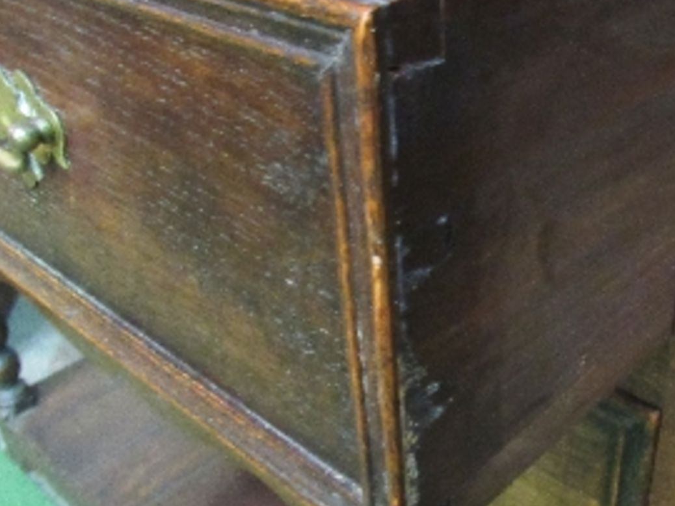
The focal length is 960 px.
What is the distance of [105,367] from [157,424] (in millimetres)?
135

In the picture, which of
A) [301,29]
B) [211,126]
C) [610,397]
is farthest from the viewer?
[610,397]

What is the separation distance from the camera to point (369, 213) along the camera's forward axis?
0.97 ft

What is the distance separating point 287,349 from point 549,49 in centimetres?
15

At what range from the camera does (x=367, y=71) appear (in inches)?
10.5

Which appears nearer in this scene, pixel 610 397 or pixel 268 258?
pixel 268 258

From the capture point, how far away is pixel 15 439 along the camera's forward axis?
45.9 inches

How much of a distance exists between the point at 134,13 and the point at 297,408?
0.17 metres

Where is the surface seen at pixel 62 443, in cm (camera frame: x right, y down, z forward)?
(-31, 21, 113)

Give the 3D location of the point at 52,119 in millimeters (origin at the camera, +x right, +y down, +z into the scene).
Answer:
(-129, -61, 458)

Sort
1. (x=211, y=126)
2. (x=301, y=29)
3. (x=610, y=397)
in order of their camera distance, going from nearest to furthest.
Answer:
(x=301, y=29), (x=211, y=126), (x=610, y=397)

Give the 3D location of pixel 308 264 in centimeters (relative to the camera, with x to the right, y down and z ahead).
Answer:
(-1, 0, 34)

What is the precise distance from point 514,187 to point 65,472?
2.89 feet

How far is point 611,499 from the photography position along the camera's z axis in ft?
1.90

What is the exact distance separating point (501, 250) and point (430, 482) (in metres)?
0.10

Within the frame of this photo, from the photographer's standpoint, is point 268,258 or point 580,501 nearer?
point 268,258

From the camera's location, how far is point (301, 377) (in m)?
0.38

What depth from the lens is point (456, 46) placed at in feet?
0.93

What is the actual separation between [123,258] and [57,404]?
2.54ft

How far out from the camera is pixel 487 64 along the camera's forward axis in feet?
0.97

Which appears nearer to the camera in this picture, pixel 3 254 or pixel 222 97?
pixel 222 97

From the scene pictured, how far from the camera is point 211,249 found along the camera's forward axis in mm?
393

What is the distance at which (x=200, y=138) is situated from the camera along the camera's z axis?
36cm
